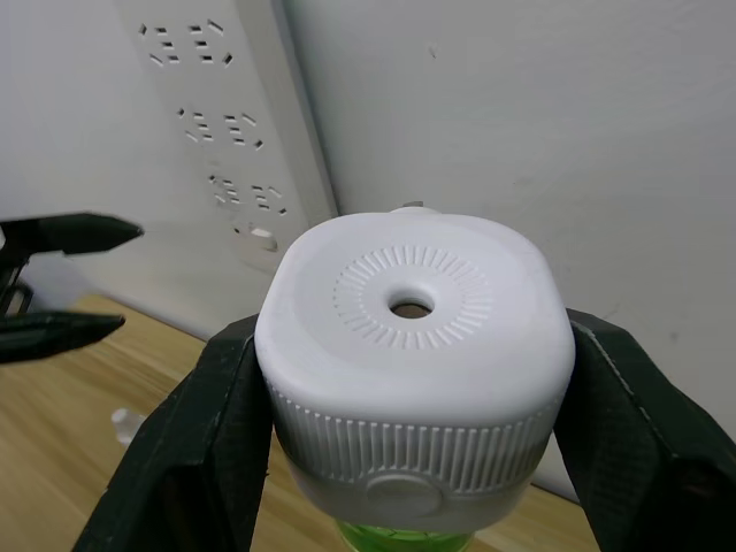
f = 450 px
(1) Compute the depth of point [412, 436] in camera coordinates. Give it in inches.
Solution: Roughly 2.6 in.
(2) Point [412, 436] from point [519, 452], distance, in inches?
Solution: It's about 0.7 in.
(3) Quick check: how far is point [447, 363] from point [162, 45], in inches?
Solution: 9.4 in or so.
